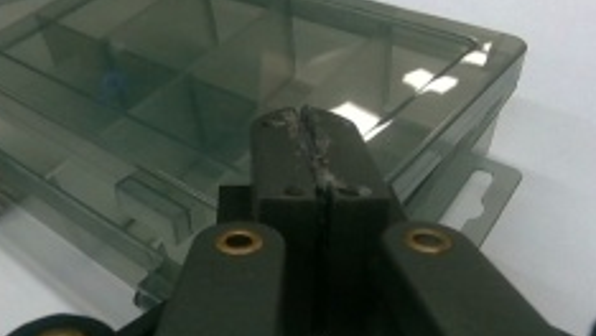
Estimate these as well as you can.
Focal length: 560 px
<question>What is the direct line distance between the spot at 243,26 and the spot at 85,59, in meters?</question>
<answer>0.066 meters</answer>
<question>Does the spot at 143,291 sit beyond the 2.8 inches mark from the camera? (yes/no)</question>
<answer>yes</answer>
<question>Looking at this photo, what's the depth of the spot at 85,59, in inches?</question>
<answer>8.6 inches</answer>
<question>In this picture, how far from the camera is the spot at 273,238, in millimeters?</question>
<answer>76 millimeters</answer>
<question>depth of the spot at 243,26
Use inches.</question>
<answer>9.0 inches</answer>
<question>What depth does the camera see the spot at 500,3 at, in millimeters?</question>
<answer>303 millimeters</answer>
